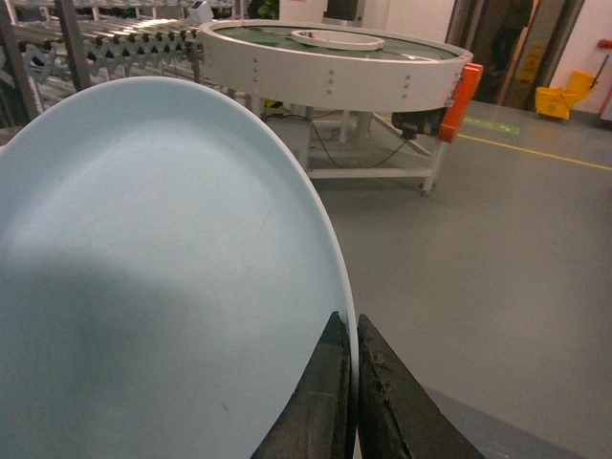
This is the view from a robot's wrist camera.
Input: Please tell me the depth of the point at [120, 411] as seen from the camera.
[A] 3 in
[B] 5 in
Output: [B] 5 in
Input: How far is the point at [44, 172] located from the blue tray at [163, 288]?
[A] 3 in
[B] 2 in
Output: [A] 3 in
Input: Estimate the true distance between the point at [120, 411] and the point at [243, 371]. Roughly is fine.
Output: 2 in
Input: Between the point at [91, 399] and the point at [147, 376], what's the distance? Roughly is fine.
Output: 1 in
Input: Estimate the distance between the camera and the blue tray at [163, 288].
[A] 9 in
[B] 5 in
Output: [B] 5 in
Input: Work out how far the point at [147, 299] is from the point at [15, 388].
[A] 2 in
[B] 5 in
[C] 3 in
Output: [A] 2 in
